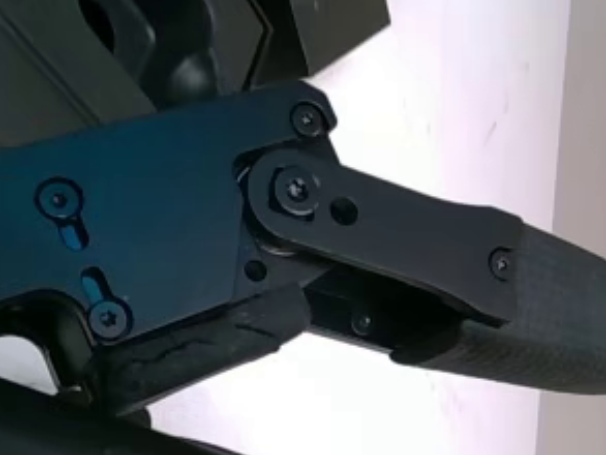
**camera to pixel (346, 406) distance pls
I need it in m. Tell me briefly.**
Roughly 0.385m.

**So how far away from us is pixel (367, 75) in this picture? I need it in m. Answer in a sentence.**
It's about 0.462m away.

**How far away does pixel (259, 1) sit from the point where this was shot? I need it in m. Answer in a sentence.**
I'd estimate 0.310m.

